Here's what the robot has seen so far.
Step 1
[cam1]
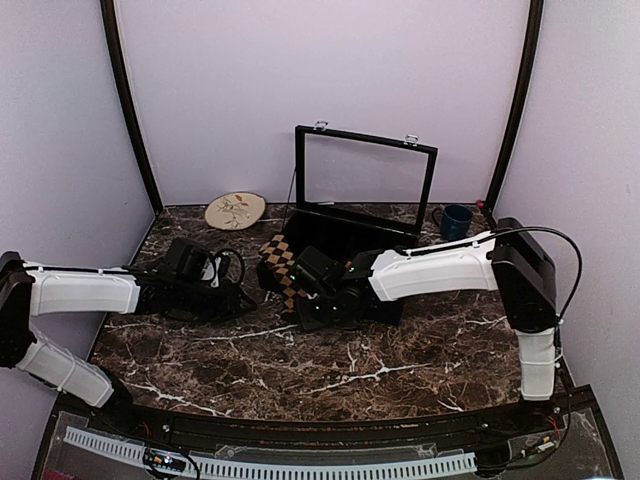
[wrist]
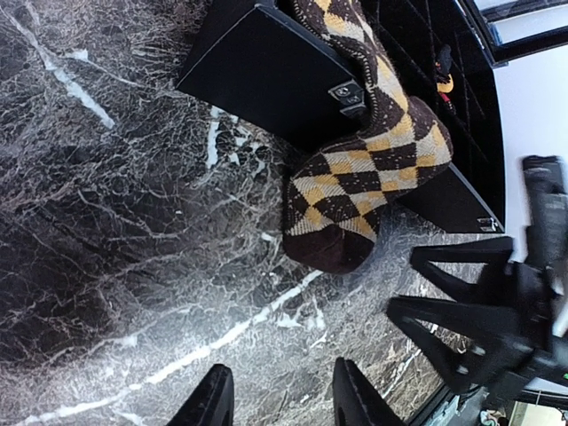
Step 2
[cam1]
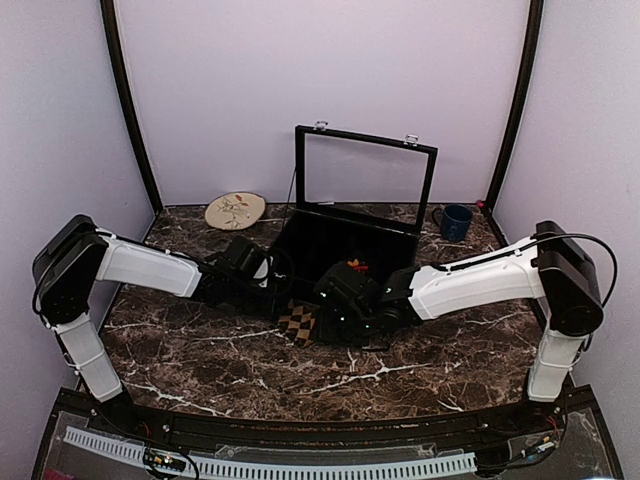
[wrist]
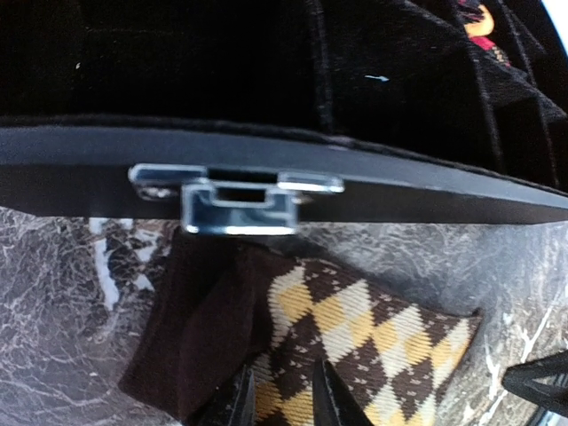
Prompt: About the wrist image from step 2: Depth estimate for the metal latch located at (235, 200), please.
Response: 42 mm

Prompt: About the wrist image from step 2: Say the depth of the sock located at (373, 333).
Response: 118 mm

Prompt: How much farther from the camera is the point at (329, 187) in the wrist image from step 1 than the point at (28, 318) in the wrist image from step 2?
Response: 98 mm

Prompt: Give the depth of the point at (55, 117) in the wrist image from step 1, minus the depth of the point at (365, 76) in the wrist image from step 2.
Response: -37 mm

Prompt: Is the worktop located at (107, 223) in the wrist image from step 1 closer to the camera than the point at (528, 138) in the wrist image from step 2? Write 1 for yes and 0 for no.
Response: 1

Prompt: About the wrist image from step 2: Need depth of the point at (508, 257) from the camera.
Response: 188 mm

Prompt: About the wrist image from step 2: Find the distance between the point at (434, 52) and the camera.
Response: 118 mm

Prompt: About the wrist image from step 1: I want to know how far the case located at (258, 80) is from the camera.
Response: 126 mm

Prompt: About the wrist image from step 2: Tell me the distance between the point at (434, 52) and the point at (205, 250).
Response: 136 mm

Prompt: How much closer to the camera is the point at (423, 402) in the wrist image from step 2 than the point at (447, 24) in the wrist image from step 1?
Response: 161 mm

